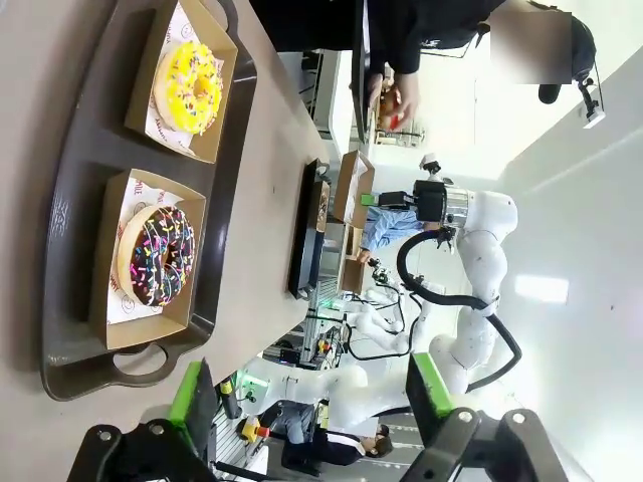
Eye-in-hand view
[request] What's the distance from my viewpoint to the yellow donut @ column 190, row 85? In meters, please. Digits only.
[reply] 0.30
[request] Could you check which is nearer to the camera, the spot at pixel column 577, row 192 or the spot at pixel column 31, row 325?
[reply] spot at pixel column 31, row 325
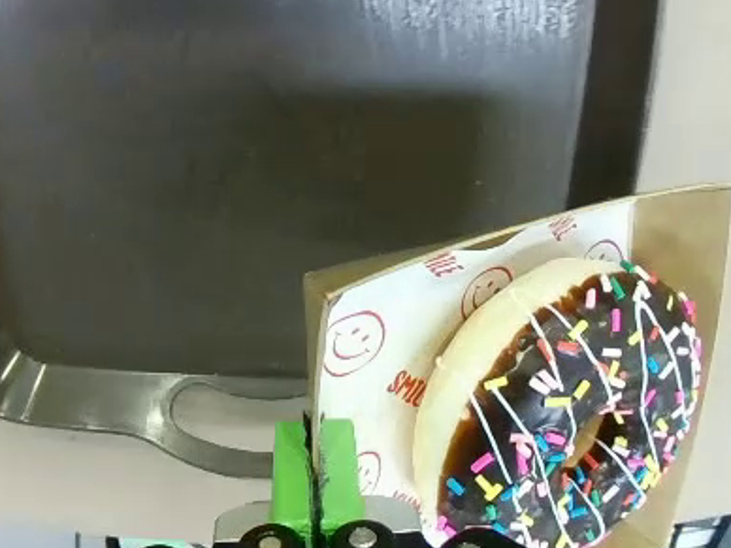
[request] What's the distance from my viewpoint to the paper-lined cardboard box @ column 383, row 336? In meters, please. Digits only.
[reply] 0.16
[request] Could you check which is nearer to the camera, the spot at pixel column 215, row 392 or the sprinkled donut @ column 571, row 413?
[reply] sprinkled donut @ column 571, row 413
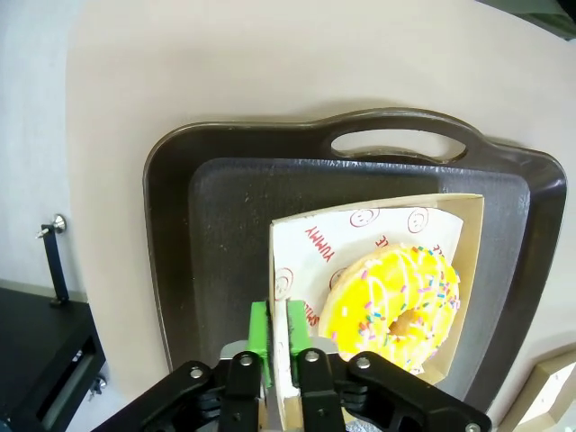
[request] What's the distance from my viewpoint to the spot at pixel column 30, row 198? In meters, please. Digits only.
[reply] 1.01
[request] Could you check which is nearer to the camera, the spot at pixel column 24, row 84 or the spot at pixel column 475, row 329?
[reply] spot at pixel column 475, row 329
